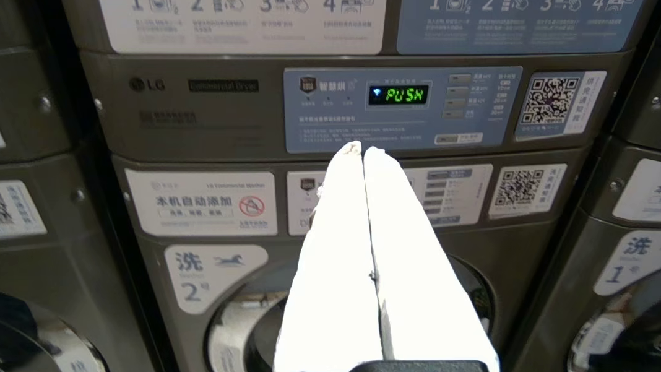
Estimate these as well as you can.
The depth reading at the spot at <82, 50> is 430 millimeters.
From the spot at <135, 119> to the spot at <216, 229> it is 180 millimeters.
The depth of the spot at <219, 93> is 448 millimeters.
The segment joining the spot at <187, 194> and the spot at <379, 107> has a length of 268 millimeters.
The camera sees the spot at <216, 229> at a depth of 558 millimeters.
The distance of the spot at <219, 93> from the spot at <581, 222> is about 599 millimeters.
